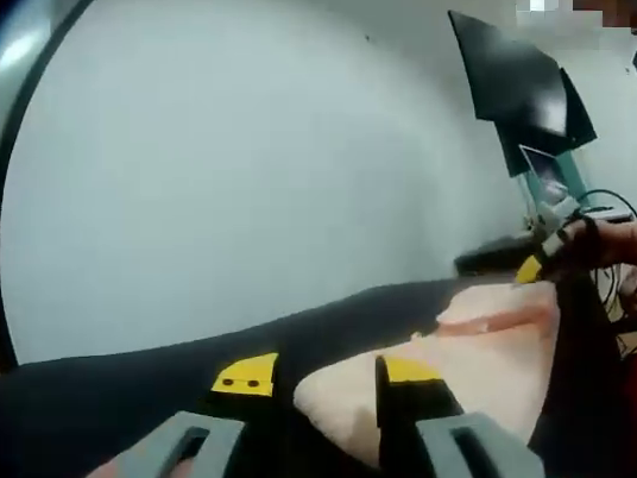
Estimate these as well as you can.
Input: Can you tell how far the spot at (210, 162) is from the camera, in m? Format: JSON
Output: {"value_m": 0.625}
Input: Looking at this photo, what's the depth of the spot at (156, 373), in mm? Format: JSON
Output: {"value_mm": 282}
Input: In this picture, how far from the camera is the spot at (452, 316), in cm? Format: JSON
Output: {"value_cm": 26.2}
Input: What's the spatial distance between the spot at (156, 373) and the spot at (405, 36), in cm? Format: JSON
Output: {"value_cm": 230.2}
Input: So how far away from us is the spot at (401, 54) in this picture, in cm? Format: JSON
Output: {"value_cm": 144.2}
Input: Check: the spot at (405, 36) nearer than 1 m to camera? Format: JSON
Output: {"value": false}
